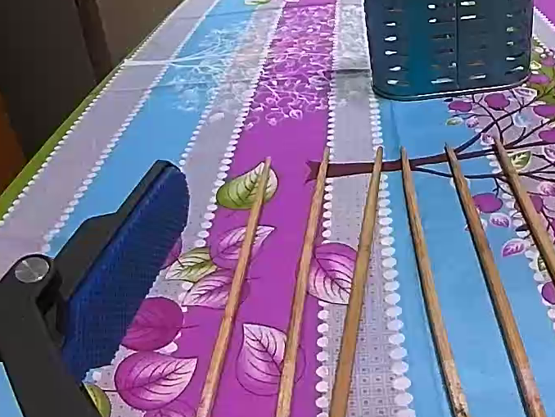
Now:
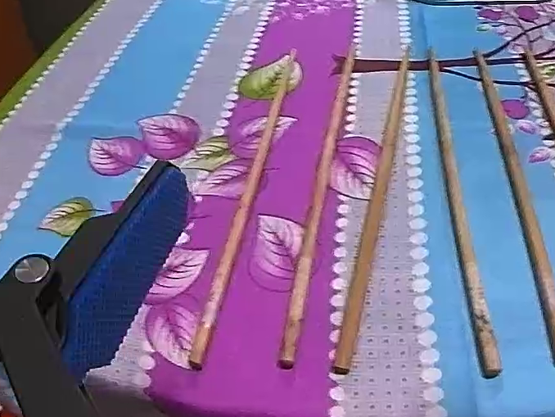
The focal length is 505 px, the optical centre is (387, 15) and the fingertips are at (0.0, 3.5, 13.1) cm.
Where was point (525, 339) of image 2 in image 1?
out of view
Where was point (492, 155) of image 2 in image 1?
[466, 252]
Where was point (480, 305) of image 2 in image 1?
[459, 400]
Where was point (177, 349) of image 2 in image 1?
out of view
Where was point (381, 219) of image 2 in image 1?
[360, 322]
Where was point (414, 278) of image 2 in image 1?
[394, 377]
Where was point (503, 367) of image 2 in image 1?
out of view
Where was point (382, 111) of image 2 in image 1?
[357, 215]
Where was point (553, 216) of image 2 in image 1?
[529, 307]
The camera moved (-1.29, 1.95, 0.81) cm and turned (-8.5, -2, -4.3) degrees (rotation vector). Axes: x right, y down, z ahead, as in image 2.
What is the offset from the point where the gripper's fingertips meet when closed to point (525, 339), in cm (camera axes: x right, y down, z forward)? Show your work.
In image 1: out of view, so can't triangulate
Depth ≈ 16.9 cm
Right of the camera ≈ 5.6 cm
Down from the camera ≈ 13.2 cm
From the fingertips = (right, down, depth) - fingertips = (5.6, 13.2, 16.9) - (0.0, 3.5, 13.1) = (5.6, 9.7, 3.8) cm
Between the fingers? no
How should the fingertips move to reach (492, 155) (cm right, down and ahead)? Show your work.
In image 1: (466, 252)
Lens distortion: large, but it mostly cancels out here
Corrected for the turn = (466, 252) rotated by (8.5, 2, 4.3) degrees = (465, 172)
Disparity in x = 465 - 492 = -27 px
Pixels from centre = 465 - 387 = 78 px
Depth = (focal length × move right - pixels from centre × move ahead) / disparity = (505 × (-1.29) - 78 × 0.81) / (-27) = (-651.45 - 63.18) / (-27) = -714.63 / (-27) = 26.5 cm
Right of the camera ≈ 5.7 cm
Down from the camera ≈ 7.6 cm
From the fingertips = (right, down, depth) - fingertips = (5.7, 7.6, 26.5) - (0.0, 3.5, 13.1) = (5.7, 4.1, 13.4) cm
Between the fingers? no
